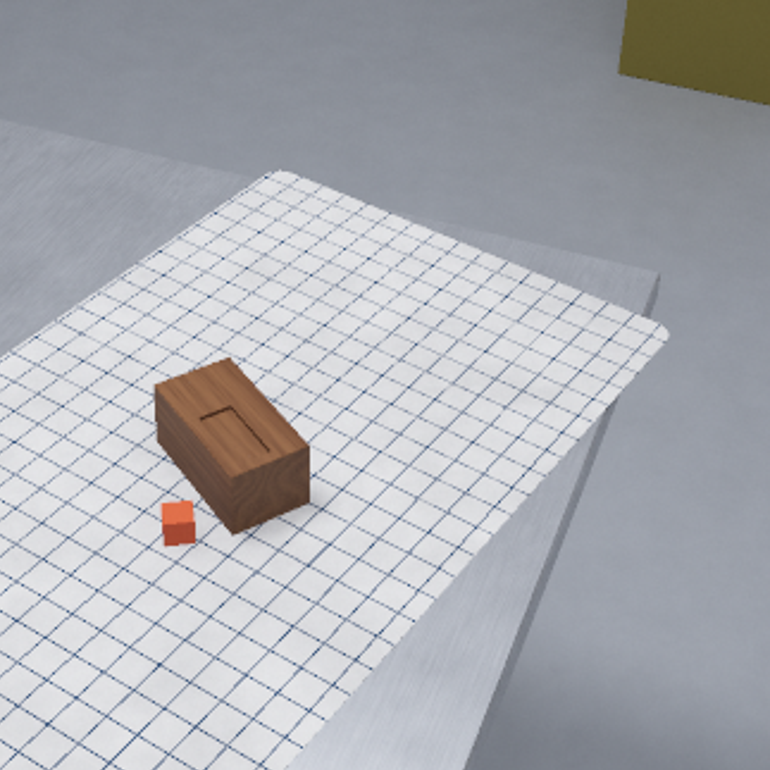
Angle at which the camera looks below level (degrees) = 40 degrees
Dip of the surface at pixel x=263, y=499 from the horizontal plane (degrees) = 90 degrees
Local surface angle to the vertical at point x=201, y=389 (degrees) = 90 degrees
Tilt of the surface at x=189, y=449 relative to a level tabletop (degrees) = 89 degrees
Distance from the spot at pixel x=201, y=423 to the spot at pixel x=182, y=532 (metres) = 0.07 meters
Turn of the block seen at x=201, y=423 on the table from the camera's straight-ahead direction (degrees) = 35 degrees
